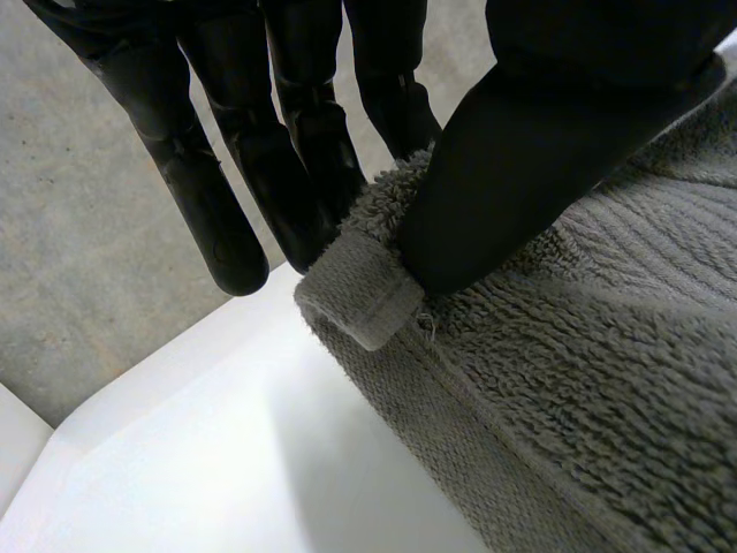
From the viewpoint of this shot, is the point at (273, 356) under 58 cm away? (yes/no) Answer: yes
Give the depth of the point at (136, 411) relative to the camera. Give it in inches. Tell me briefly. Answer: Along the camera's viewing axis, the point at (136, 411) is 14.9 in out.
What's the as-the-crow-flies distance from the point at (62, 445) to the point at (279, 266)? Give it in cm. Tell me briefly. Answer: Going straight from the point at (62, 445) to the point at (279, 266) covers 27.2 cm.
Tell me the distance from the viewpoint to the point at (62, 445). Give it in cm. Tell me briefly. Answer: The distance between the lens and the point at (62, 445) is 41.1 cm.
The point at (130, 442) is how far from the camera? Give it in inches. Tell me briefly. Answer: Seen from the camera, the point at (130, 442) lies at a depth of 13.0 in.
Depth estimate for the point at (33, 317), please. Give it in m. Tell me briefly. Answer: Seen from the camera, the point at (33, 317) lies at a depth of 0.467 m.
